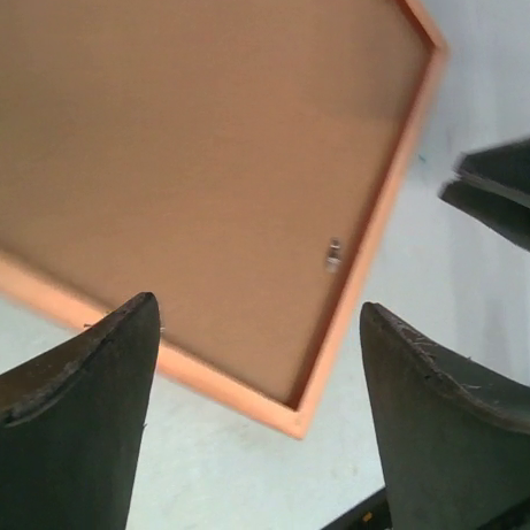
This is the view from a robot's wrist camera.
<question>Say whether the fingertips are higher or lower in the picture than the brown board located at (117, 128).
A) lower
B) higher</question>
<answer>A)</answer>
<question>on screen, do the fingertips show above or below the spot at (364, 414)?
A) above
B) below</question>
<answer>A)</answer>
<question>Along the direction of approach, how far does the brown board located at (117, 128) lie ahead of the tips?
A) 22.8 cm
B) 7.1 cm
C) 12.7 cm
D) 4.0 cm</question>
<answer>C)</answer>
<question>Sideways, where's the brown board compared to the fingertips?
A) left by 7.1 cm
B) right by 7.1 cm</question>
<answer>A)</answer>
